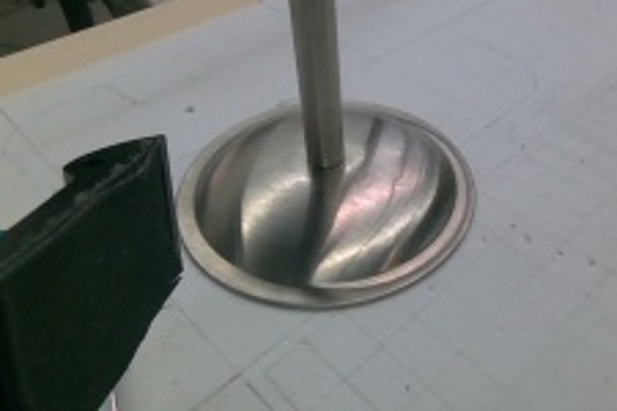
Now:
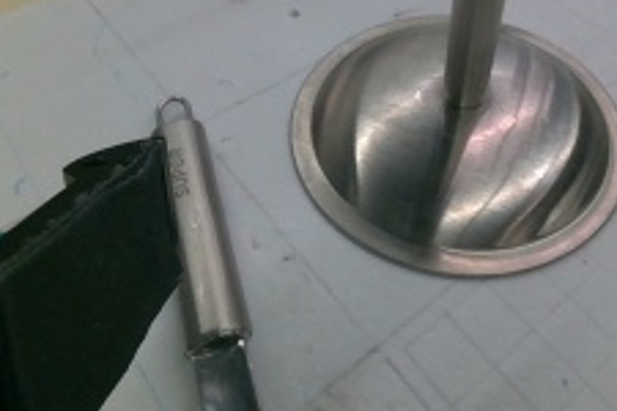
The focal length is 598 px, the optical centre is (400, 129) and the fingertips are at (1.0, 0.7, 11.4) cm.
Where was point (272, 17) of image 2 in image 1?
[169, 114]
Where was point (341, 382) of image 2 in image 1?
[203, 406]
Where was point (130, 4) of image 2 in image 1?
[41, 112]
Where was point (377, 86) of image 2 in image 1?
[261, 161]
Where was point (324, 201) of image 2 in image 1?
[201, 256]
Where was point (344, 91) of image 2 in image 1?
[229, 168]
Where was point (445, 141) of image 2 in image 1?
[311, 198]
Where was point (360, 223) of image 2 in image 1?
[231, 271]
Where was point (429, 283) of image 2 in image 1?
[291, 316]
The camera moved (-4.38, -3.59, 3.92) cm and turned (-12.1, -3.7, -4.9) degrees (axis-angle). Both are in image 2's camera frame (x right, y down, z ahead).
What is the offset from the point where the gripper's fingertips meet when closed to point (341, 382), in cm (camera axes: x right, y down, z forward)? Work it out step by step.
In image 1: (203, 406)
Lens distortion: small
Corrected for the turn = (203, 406) rotated by (12.1, 3.7, 4.9) degrees = (241, 247)
Disparity in y = 247 - 382 = -135 px
Pixels from centre = 247 - 129 = 118 px
Depth = (focal length · move down - pixels from centre · move ahead) / disparity = (598 · (-3.59) - 118 · 3.92) / (-135) = (-2146.82 - 462.56) / (-135) = -2609.38 / (-135) = 19.3 cm
Right of the camera = (x - centre x) · depth / focal length = (341 - 400) · 19.3 / 598 = -1.9 cm
Down from the camera = (y - centre y) · depth / focal length = (382 - 129) · 19.3 / 598 = 8.2 cm
From the fingertips = (right, down, depth) - fingertips = (-1.9, 8.2, 19.3) - (1.0, 0.7, 11.4) = (-2.9, 7.5, 7.9) cm
If I closed now, would that point be between the fingertips? no
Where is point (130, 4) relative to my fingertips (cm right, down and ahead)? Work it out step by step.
In image 1: (41, 112)
Lens distortion: small
Corrected for the turn = (41, 112) rotated by (12.1, 3.7, 4.9) degrees = (89, -43)
Disparity in y = -43 - 4 = -47 px
Pixels from centre = -43 - 129 = -172 px
Depth = (focal length · move down - pixels from centre · move ahead) / disparity = (598 · (-3.59) - (-172) · 3.92) / (-47) = (-2146.82 - (-674.24)) / (-47) = -1472.58 / (-47) = 31.3 cm
Right of the camera ≈ -14.3 cm
Down from the camera ≈ -6.6 cm
From the fingertips = (right, down, depth) - fingertips = (-14.3, -6.6, 31.3) - (1.0, 0.7, 11.4) = (-15.3, -7.3, 19.9) cm
If I closed now, would that point be between the fingertips? no
